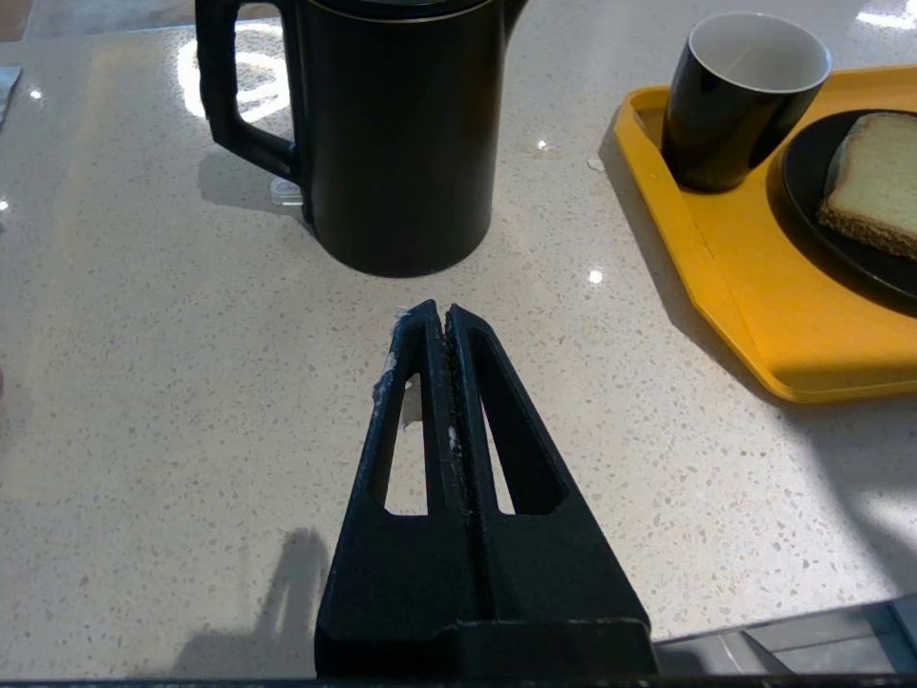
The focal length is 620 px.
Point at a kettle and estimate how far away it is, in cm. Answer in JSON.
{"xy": [394, 60], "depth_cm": 29.6}
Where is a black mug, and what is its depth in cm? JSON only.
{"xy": [755, 63], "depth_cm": 43.2}
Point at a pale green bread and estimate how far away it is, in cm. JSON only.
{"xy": [907, 204], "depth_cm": 42.6}
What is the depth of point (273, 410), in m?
0.369
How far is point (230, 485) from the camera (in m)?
0.344
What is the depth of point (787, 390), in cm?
35.8
